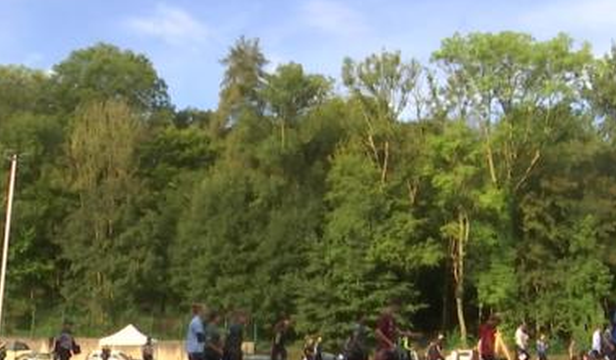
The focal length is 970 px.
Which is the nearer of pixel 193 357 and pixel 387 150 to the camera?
pixel 193 357

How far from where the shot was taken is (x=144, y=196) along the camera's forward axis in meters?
69.0

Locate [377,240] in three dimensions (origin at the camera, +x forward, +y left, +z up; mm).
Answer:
(60746, -4344, -3781)

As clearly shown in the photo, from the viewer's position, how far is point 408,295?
200 ft

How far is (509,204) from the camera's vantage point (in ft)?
199

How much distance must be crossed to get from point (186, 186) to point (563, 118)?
27.3 meters

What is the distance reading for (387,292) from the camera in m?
59.8

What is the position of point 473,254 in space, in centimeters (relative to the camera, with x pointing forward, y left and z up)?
(6197, -1065, -483)

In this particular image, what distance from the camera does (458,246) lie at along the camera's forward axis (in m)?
62.4

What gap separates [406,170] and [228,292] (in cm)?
1385

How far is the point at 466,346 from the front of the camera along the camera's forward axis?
196 feet

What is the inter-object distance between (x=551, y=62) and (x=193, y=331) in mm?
43594

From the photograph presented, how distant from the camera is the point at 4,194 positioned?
72339 mm

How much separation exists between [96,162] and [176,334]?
1596 centimetres

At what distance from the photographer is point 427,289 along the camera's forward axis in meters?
68.3

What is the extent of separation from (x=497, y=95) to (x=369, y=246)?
40.7 feet

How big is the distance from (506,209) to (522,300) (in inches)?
232

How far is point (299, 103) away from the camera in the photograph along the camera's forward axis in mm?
68690

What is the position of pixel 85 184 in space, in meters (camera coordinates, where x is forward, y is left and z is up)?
(68.64, 15.33, -0.35)

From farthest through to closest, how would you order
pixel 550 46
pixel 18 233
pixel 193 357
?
pixel 18 233 > pixel 550 46 > pixel 193 357

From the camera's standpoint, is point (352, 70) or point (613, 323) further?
point (352, 70)

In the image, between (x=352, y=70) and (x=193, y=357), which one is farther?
(x=352, y=70)

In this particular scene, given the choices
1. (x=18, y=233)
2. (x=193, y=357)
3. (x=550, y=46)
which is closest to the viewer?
(x=193, y=357)
